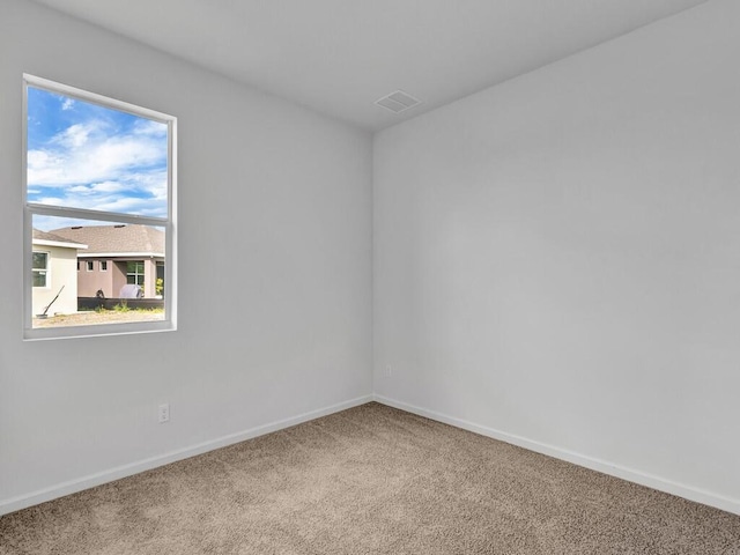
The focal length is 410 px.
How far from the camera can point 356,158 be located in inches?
159

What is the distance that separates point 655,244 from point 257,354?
284 centimetres

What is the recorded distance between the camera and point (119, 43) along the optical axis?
2.55 meters

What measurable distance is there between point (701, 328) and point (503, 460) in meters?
1.44

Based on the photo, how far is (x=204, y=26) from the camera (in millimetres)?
2477

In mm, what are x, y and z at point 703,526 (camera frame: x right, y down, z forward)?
(1673, 1250, 2055)

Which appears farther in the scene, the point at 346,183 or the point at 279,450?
the point at 346,183

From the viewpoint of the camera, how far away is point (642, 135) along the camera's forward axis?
2.48m

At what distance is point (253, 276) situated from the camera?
3246 mm

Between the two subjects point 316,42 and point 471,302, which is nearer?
point 316,42

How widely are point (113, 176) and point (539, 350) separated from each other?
10.2 ft

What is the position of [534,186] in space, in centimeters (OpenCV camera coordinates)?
(120, -66, 297)

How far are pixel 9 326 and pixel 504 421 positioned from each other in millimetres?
3212

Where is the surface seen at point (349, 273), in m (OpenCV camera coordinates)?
(-0.20, -0.04, 4.00)

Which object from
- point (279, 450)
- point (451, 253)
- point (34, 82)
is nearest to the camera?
point (34, 82)

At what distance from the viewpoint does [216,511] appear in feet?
7.18

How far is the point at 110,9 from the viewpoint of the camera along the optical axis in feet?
7.59

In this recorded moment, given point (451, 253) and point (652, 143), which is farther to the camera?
point (451, 253)

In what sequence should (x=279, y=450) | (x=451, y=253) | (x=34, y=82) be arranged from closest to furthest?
(x=34, y=82) → (x=279, y=450) → (x=451, y=253)

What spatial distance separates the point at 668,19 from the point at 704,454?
97.7 inches

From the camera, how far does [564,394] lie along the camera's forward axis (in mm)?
2812

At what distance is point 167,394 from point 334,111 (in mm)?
2680

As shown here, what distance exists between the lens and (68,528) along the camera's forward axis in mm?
2031
